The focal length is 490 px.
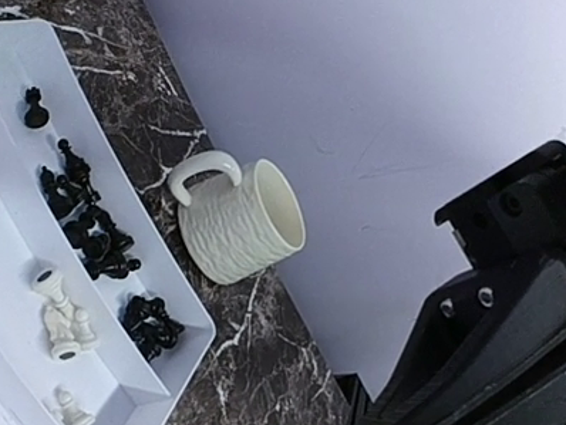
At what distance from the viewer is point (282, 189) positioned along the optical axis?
0.477m

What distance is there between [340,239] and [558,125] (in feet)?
1.059

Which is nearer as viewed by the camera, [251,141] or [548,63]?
[548,63]

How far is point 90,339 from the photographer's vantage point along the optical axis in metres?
0.273

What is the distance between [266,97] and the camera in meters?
0.619

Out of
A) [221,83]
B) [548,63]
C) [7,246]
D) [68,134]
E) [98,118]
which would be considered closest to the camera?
[7,246]

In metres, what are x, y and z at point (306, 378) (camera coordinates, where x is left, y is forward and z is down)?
(-0.026, 0.546, 0.193)

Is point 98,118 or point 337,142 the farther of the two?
point 337,142

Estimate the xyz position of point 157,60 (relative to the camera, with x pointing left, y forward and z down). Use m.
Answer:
(0.143, 0.524, -0.172)

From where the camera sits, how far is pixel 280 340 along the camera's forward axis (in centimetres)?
53.1

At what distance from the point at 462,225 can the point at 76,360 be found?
9.12 inches

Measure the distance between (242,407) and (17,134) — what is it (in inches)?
11.35

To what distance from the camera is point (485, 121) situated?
1.842 ft

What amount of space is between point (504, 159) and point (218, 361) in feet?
1.376

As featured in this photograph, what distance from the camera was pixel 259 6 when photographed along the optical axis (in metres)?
0.589

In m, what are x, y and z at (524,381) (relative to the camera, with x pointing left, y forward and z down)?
(-0.063, 0.112, 0.044)

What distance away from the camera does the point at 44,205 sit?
0.258 metres

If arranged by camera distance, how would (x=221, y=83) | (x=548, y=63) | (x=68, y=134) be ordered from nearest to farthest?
(x=68, y=134), (x=548, y=63), (x=221, y=83)

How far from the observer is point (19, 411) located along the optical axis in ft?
0.683

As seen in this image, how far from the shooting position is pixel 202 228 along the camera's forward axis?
16.74 inches

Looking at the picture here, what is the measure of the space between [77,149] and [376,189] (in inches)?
15.56

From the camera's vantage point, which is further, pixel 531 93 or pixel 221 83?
pixel 221 83

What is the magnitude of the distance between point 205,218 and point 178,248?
0.036 meters
